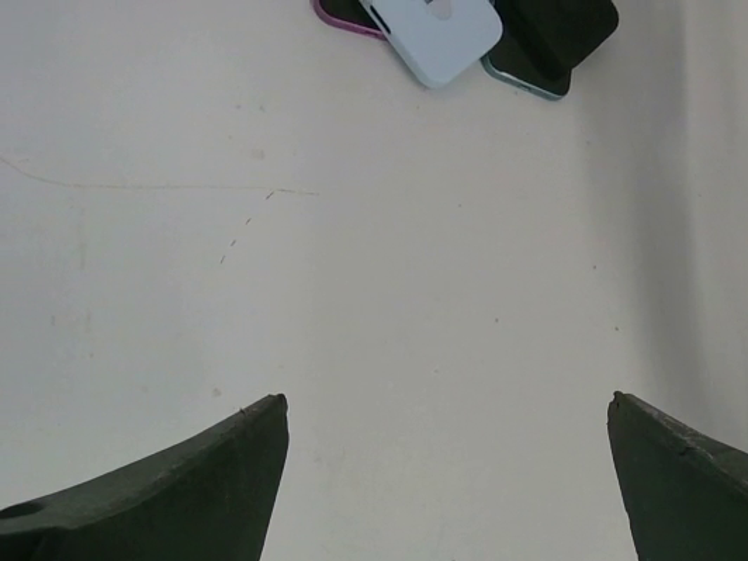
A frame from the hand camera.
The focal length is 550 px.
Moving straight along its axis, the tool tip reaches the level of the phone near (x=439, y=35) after 11.1 inches.
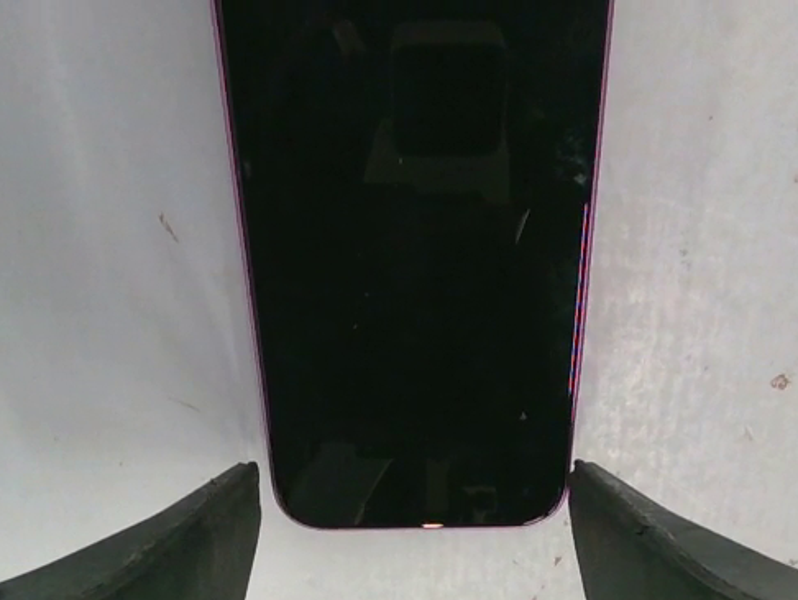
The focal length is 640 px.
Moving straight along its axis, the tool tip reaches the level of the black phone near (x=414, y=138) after 1.4 inches.
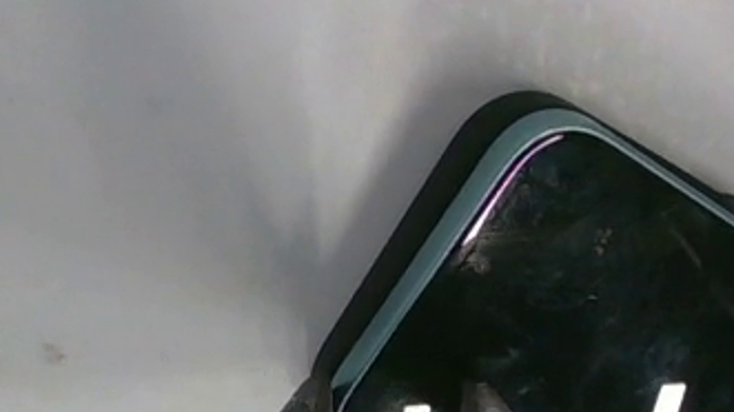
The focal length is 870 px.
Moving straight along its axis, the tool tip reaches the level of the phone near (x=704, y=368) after 0.4 inches.
